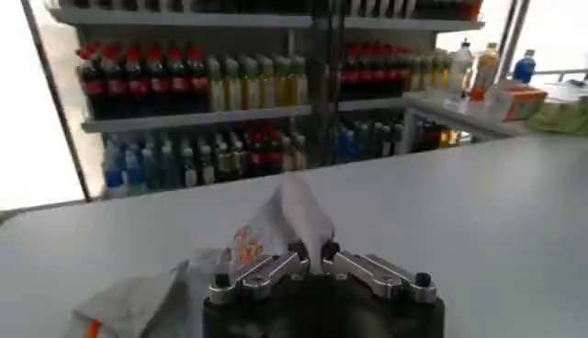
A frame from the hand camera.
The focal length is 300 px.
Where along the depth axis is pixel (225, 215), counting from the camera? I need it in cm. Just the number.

45.6

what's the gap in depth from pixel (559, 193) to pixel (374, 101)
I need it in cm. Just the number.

90.4

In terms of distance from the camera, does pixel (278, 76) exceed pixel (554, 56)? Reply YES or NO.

NO

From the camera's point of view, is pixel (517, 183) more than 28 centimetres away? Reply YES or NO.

YES

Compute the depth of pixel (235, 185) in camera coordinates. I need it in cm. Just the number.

53.8

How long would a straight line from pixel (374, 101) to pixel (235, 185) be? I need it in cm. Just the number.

109.1

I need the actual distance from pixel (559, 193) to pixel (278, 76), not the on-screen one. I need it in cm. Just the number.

102.5

